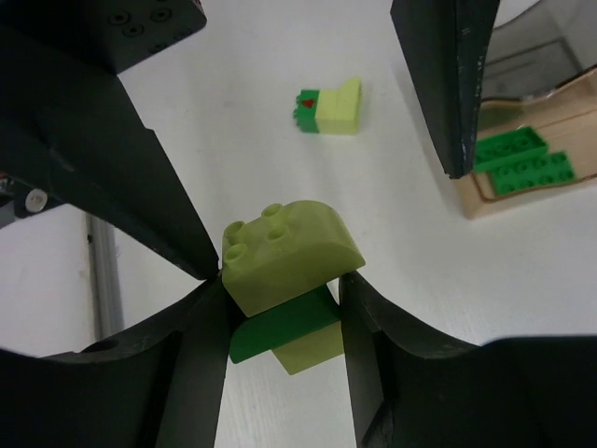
Is the distance from the camera to the dark green plate near <284, 327> greater than the distance to the amber box near <522, 187>? Answer yes or no.

No.

Identify the one closer to the camera: the pale yellow-green curved brick near <284, 252> or the smoky grey box near <532, 56>. Answer in a sentence.

Comparing the pale yellow-green curved brick near <284, 252> and the smoky grey box near <532, 56>, the smaller distance from the camera belongs to the pale yellow-green curved brick.

Pixel <221, 76> or pixel <62, 188>: which one is nearer the camera? Answer in a sentence.

Between pixel <221, 76> and pixel <62, 188>, the one that comes first in depth is pixel <62, 188>.

Which one is deeper in the image, pixel <42, 267> or pixel <436, 23>? Answer in a sentence.

Checking pixel <436, 23> against pixel <42, 267>, the farther from the camera turns out to be pixel <42, 267>.

How long would a straight line from pixel <436, 23> to the dark green plate near <284, 327> be? Answer in a sentence.

Between pixel <436, 23> and the dark green plate near <284, 327>, the distance is 0.108 metres.

